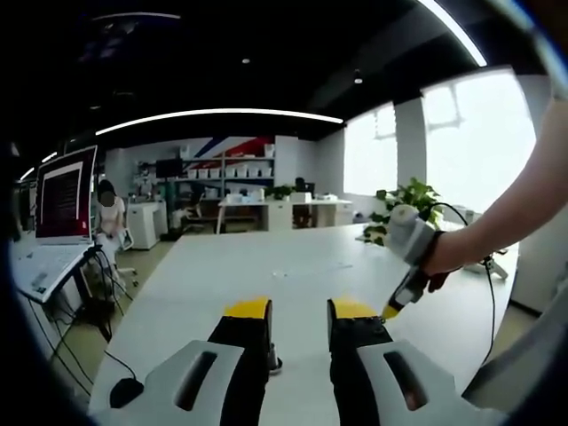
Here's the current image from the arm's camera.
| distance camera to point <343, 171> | 4.61 meters |
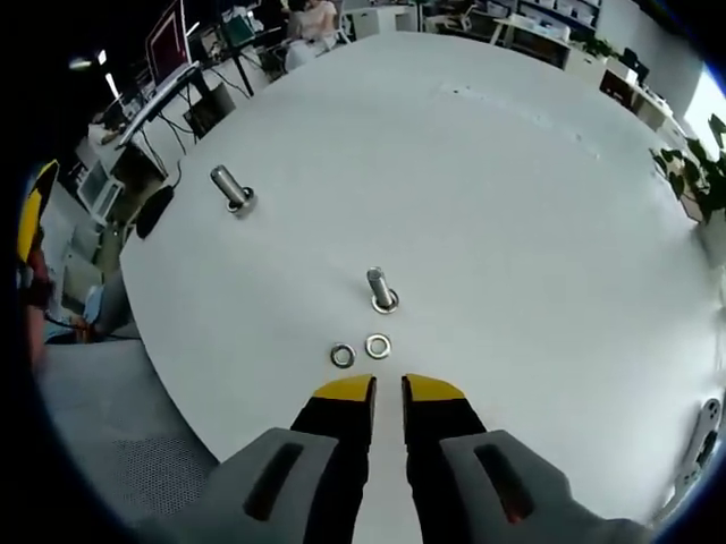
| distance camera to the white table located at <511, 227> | 0.20 meters |
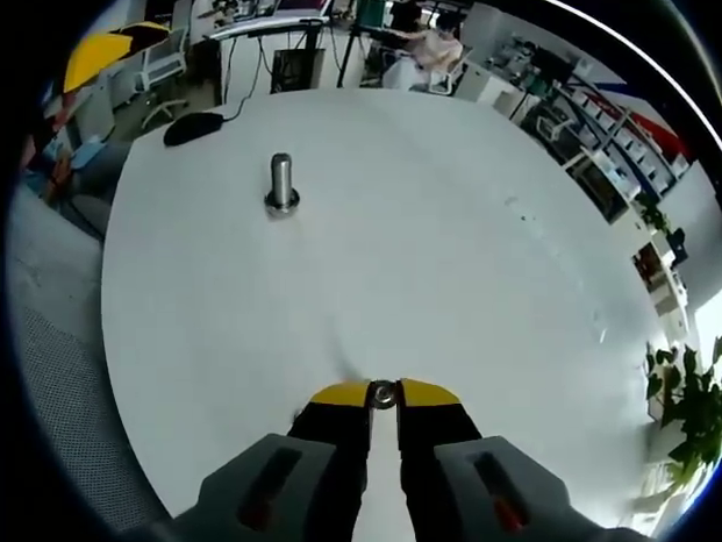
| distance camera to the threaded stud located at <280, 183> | 0.20 meters |
